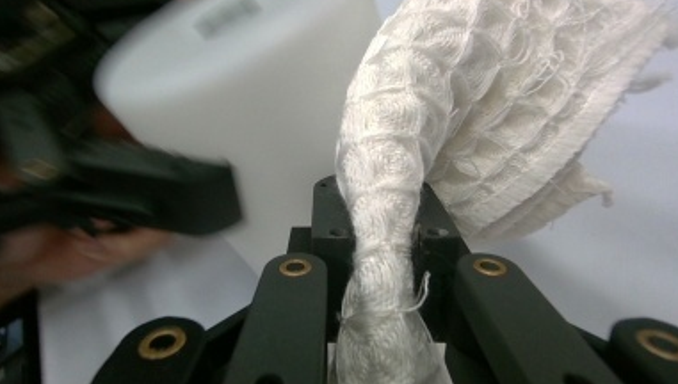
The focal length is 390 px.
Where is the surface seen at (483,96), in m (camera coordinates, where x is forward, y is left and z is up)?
(0.093, -0.035, 0.023)

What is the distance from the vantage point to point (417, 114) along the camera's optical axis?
8.3 cm

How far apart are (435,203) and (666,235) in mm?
114

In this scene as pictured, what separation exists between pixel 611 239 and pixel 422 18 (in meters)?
0.124

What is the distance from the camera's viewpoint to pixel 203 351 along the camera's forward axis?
2.21 inches

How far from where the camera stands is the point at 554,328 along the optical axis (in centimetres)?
5.7

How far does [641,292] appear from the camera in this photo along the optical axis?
0.446 ft

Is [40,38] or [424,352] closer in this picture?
[424,352]

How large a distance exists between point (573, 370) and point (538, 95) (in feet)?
0.219

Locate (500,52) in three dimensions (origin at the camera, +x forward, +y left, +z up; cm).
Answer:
(8.9, -3.8, 3.2)

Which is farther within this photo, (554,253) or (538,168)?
(554,253)

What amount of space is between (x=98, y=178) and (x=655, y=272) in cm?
18.1

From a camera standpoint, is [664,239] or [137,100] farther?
[664,239]

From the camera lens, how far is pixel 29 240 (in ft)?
0.565

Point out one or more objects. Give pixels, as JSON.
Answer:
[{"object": "cylinder", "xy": [255, 98]}]

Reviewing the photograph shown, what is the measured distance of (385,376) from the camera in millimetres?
70

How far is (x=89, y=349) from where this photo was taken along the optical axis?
21.3cm

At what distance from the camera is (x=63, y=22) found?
0.136 meters
